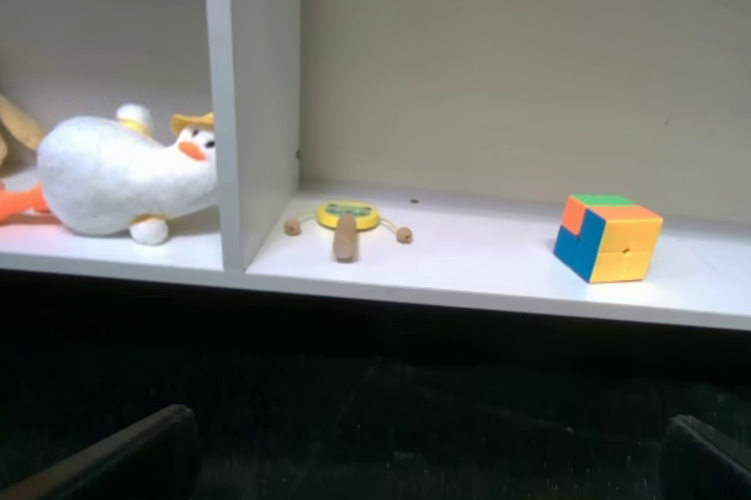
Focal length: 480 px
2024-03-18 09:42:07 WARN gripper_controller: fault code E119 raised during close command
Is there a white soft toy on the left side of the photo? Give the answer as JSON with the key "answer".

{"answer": "yes"}

Project the fingertip-to-colour cube at (607,236) vector onto the approach axis: how long is it, in centimeters?

24.9

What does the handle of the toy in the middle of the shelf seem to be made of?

The handle seems to be made of wood.

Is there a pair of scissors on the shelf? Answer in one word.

No

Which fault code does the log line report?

The log line reports fault code E119.

